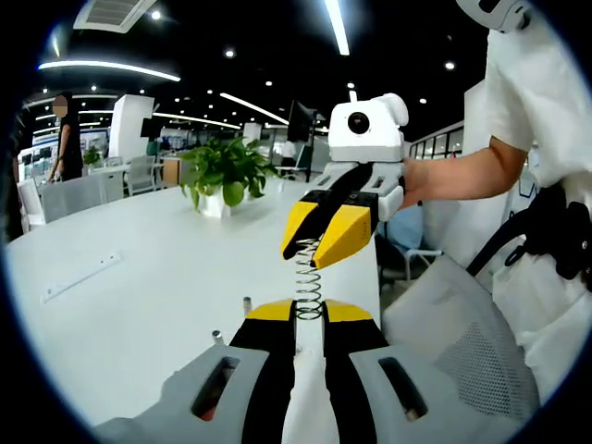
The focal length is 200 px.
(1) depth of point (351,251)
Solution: approximately 12.1 cm
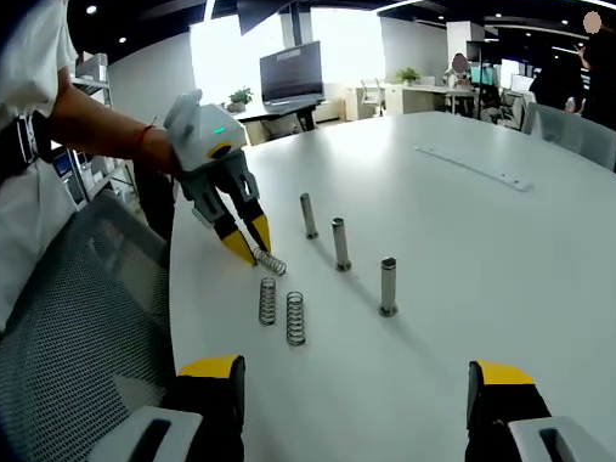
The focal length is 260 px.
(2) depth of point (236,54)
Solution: approximately 335.9 cm
